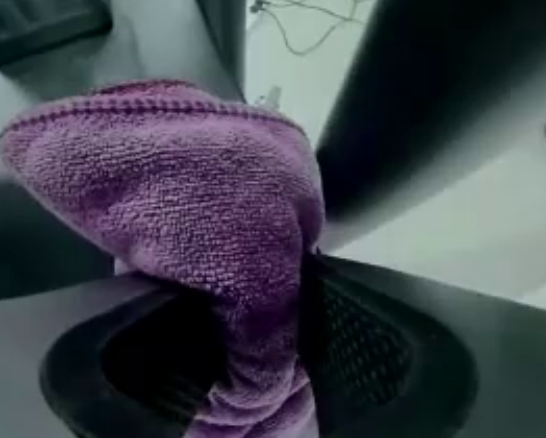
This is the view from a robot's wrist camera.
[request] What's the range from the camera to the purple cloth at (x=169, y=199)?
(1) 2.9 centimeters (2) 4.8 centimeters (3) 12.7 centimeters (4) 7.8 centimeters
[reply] 4
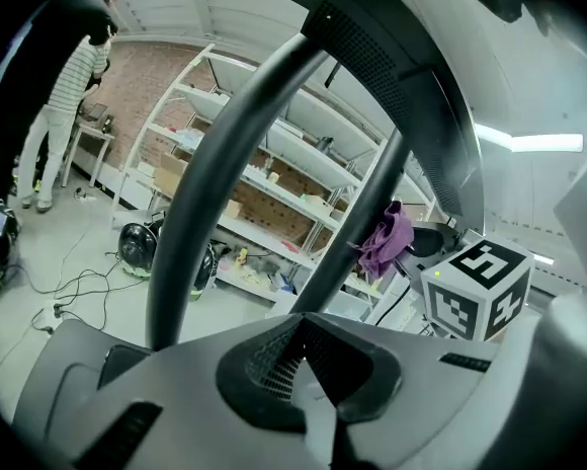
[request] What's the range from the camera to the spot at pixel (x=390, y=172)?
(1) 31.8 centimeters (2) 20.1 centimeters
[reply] 2
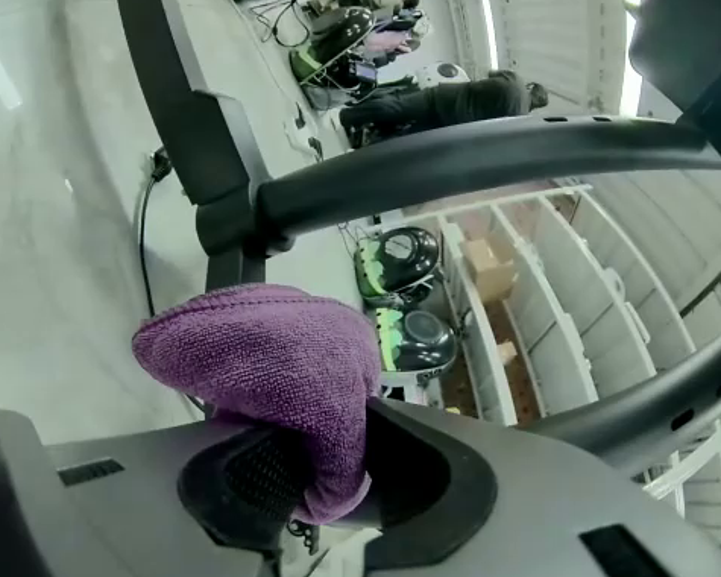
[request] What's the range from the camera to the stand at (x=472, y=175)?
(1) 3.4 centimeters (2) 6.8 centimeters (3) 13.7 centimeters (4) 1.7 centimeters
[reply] 3
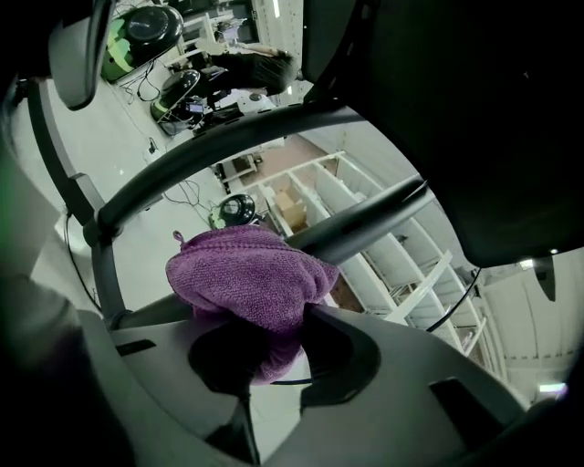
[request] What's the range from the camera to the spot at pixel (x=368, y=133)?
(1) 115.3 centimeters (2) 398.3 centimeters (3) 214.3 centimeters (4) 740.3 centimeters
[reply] 3
